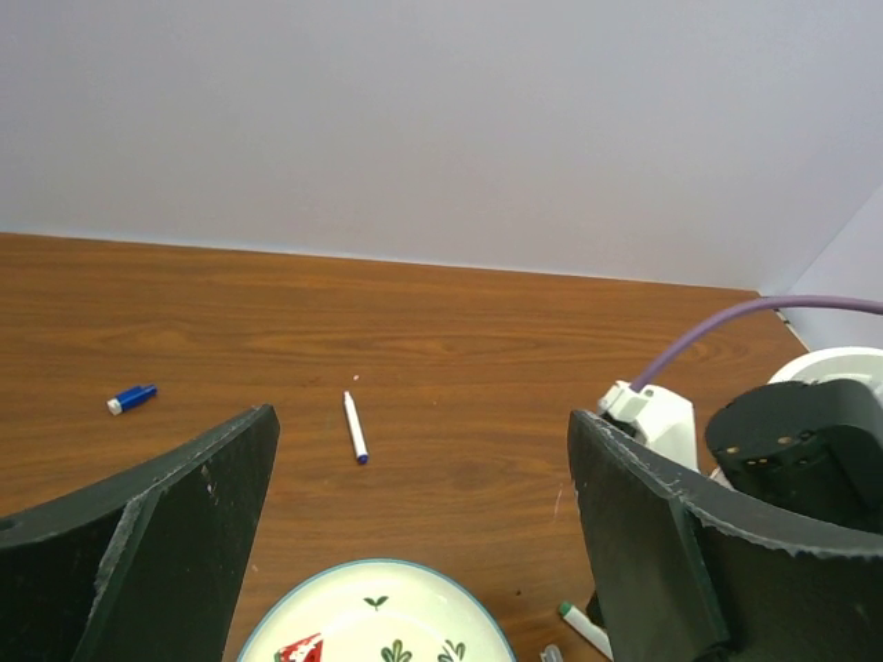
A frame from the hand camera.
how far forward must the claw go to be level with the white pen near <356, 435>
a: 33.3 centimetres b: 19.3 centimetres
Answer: b: 19.3 centimetres
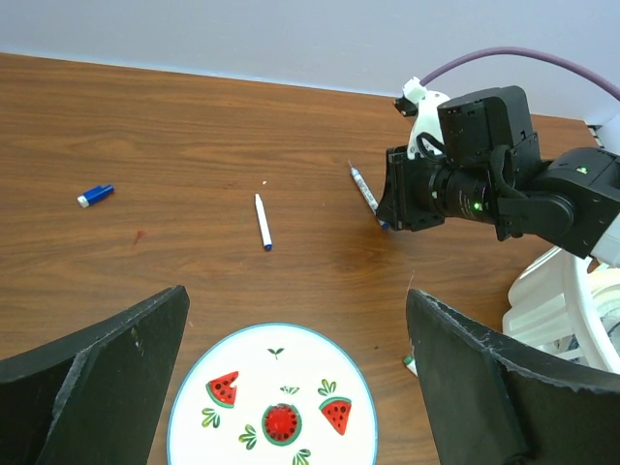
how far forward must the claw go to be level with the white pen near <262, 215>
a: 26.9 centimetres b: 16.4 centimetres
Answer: a: 26.9 centimetres
